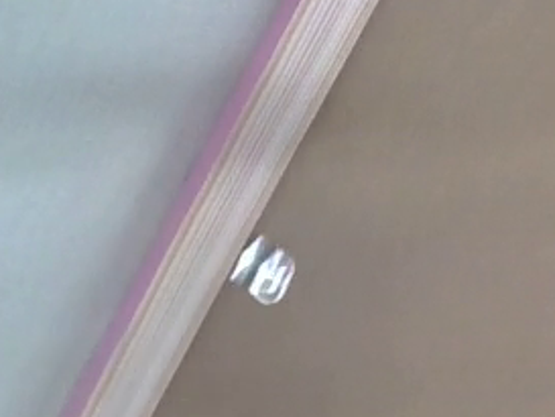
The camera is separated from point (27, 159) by 22 cm.
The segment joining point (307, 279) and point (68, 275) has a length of 6 cm.
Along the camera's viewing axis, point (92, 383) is 24 cm out.
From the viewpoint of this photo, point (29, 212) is 23 cm away.
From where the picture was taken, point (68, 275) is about 23 cm away.
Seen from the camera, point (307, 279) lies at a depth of 24 cm.
